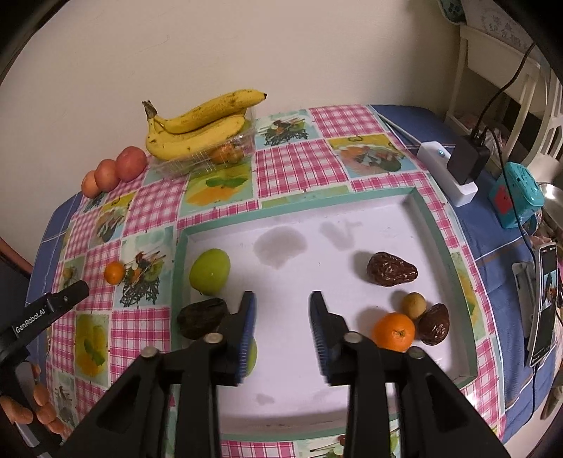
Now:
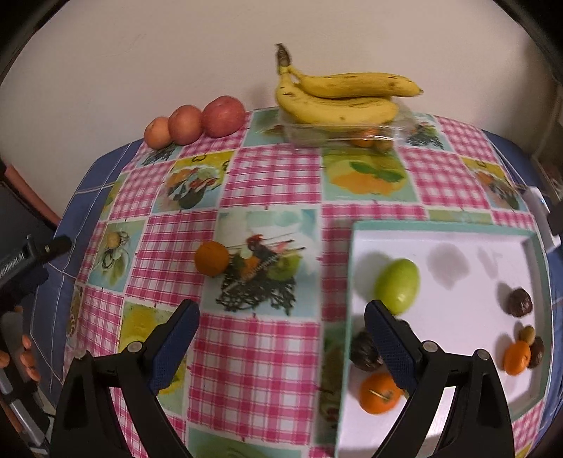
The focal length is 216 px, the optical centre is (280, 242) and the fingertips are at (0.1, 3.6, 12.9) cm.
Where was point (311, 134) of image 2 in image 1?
[175, 166]
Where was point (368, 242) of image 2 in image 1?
[201, 242]
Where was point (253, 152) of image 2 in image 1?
[147, 189]
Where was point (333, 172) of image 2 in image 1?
[190, 193]
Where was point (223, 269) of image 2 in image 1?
[121, 279]
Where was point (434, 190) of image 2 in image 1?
[274, 182]
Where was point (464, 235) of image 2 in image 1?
[299, 215]
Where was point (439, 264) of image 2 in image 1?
[268, 247]
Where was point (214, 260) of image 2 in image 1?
[114, 274]
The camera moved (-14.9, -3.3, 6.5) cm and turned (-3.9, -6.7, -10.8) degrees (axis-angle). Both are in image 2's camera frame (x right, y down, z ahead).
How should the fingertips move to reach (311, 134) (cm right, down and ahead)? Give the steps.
Same point in image 1: (175, 166)
Lens distortion: too large to triangulate
Depth: about 24.5 cm
Right of the camera: about 3.9 cm
Down from the camera: about -13.5 cm
Offset = (right, down, depth) - fingertips = (3.9, -13.5, 24.5) - (0.1, 3.6, 12.9) = (3.8, -17.1, 11.6) cm
Between the fingers? no
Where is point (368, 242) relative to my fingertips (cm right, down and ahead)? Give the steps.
Same point in image 1: (201, 242)
Lens distortion: too large to triangulate
Depth: about 20.1 cm
Right of the camera: about 8.7 cm
Down from the camera: about 0.0 cm
Offset = (right, down, depth) - fingertips = (8.7, 0.0, 20.1) - (0.1, 3.6, 12.9) = (8.6, -3.6, 7.2) cm
Between the fingers? no
